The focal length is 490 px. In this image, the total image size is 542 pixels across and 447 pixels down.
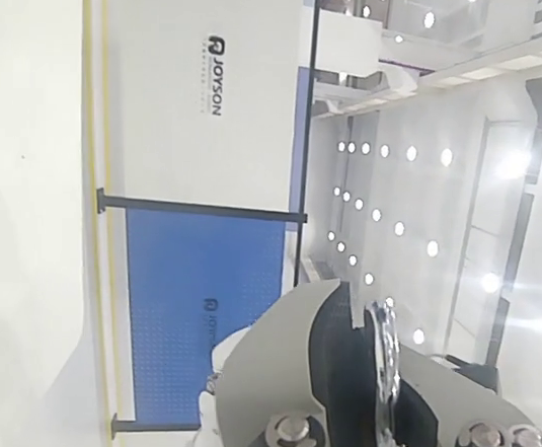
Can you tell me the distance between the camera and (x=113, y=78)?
3201 mm

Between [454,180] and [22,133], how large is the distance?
19.993ft

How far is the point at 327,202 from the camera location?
872.2cm

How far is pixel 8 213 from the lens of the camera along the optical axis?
429 millimetres

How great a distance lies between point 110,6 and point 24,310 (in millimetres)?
3017

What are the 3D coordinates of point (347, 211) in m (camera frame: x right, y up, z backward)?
(1.331, 0.234, -8.670)

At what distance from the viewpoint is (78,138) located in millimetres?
611

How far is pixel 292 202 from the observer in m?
3.239

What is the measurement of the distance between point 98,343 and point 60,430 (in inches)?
32.45

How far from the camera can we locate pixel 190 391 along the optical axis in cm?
342.9

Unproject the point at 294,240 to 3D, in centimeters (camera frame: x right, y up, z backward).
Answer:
(15.1, -10.9, -330.2)

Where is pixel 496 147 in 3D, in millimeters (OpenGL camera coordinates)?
(2407, 866, -5126)

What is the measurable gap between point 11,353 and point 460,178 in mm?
6035

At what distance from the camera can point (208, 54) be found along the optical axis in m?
3.120

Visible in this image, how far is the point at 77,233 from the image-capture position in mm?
619

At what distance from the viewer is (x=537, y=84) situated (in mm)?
4678
